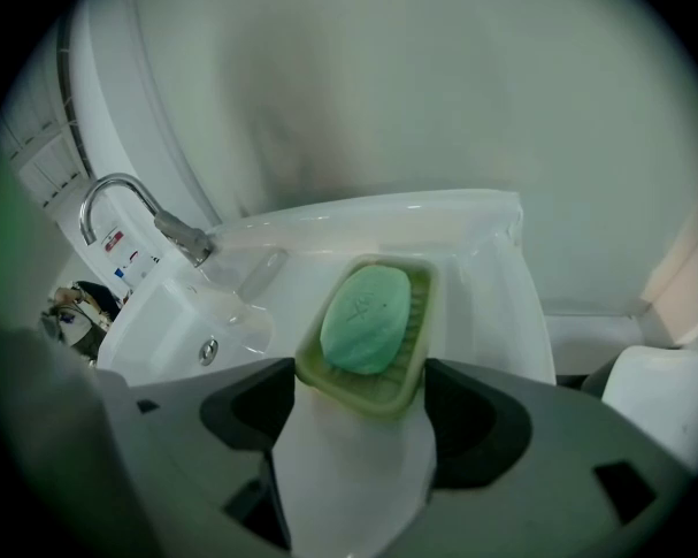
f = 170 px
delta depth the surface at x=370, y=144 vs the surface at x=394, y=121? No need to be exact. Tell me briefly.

Close to 4 cm.

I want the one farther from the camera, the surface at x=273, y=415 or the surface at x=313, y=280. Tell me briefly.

The surface at x=313, y=280 is the farther one.

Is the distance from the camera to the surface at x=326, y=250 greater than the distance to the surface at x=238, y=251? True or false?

False

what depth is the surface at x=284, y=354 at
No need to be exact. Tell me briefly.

14 cm or so.

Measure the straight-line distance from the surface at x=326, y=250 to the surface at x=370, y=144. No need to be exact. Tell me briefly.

I'd say 18 cm.

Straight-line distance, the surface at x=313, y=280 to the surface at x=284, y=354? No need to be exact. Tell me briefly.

About 8 cm apart.

